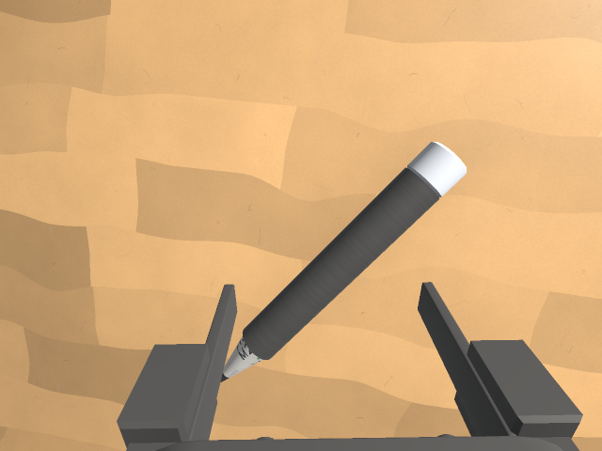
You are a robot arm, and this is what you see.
Where along the depth axis is the spot at [551, 130], counting from the camera?
13.0 cm.
The spot at [360, 175] is how far from the camera?
14.2 cm.
Let me know the depth of the marker at [348, 255].
13.1 cm.
